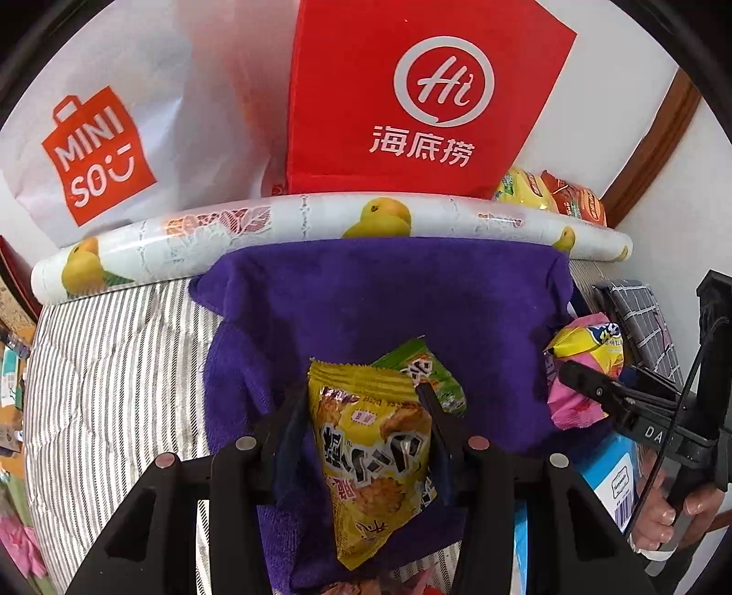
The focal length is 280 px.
<question>what is the distance from camera to the spot at (513, 200) minus the distance to the spot at (185, 309)
(in cm)</question>
<answer>Around 10.7 cm deeper.</answer>
<question>Give me the depth of the spot at (335, 127). (in cm)</question>
<answer>Somewhere near 17.9 cm.</answer>
<question>Is the spot at (433, 444) or the spot at (325, 330) the nearer one?</question>
<answer>That's the spot at (433, 444).</answer>
<question>Please identify which of the spot at (446, 457) and the spot at (287, 262) is nearest the camera.</question>
<answer>The spot at (446, 457) is nearer.</answer>
